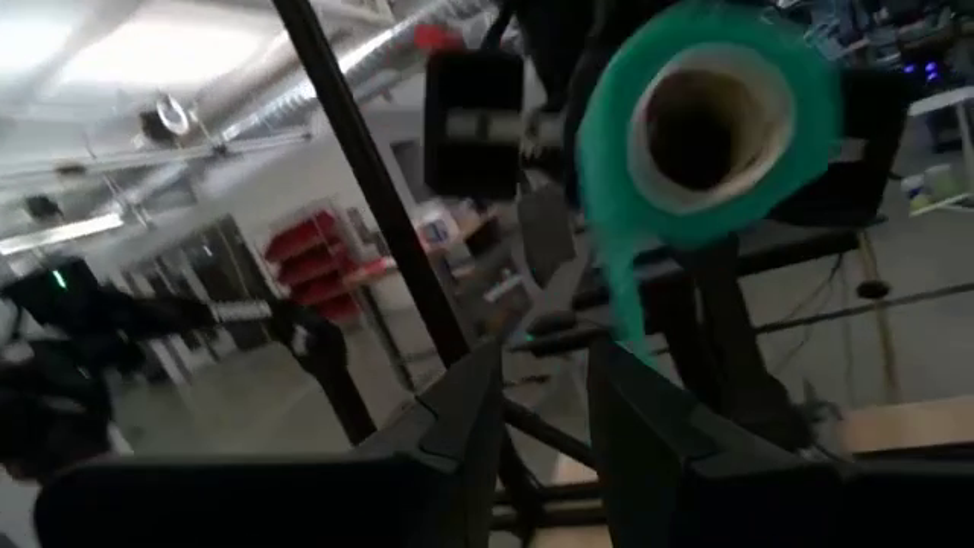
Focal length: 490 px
Do you need to move left to be aligned with the teal roll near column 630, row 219?
A. No
B. Yes
Answer: A
How far is the teal roll in front of your fingers, counting only the direction they point in inches?
Answer: 0.5 inches
To point my fingers straight at the teal roll, up or down in my image?
A. up
B. down
Answer: A
